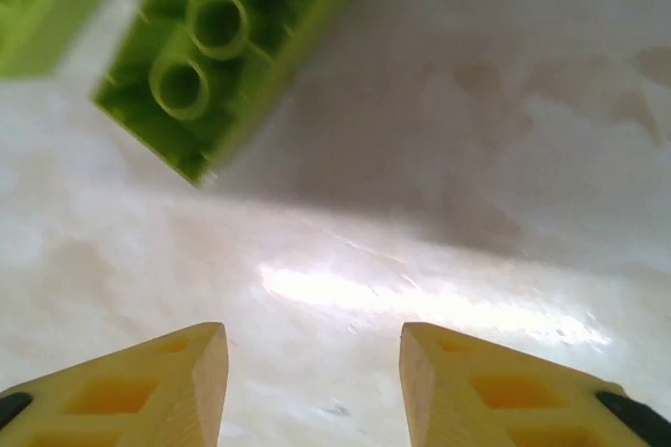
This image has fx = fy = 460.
> In the picture, does the long lime green brick at (235, 20) sit to the left or to the right of the jaws of the gripper?
left
> Is the gripper's fingertip position short of the long lime green brick at (235, 20) after moving 2 inches forward?
No
> If the gripper has to avoid the long lime green brick at (235, 20), which way should it move vertically in the image, up or down?
down
